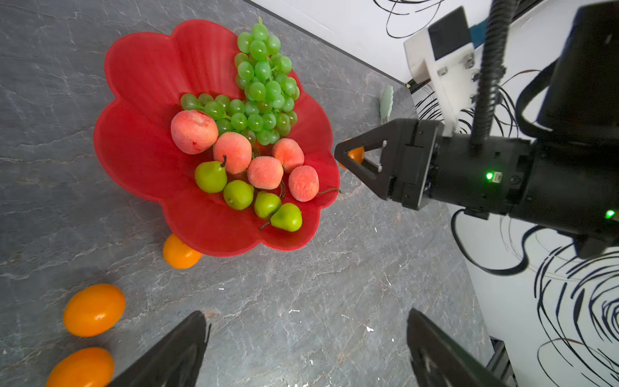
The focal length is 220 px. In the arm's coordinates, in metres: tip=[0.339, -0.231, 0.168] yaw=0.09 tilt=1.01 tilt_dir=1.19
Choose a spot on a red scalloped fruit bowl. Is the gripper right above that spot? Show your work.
Red scalloped fruit bowl: at (157, 66)
Going straight down, the gripper lands at: (214, 303)
Offset right in the picture ≈ -0.094 m
Offset up in the picture ≈ 0.206 m
Picture right, in the arm's axes = (cos(yaw), sin(yaw)) = (cos(0.09), sin(0.09)) = (0.996, 0.090)
Picture up, in the arm's axes = (-sin(yaw), cos(yaw)) = (-0.090, 0.996)
Move = offset right × picture right + offset up × picture up = -0.094 × (0.996, 0.090) + 0.206 × (-0.090, 0.996) = (-0.112, 0.197) m
Goal = tip + move = (0.339, -0.231) + (-0.112, 0.197) = (0.227, -0.034) m
Distance to move = √((-0.112)² + 0.197²) = 0.227 m
Lined up (within 0.02 m)? 0.227 ≥ 0.02, so no
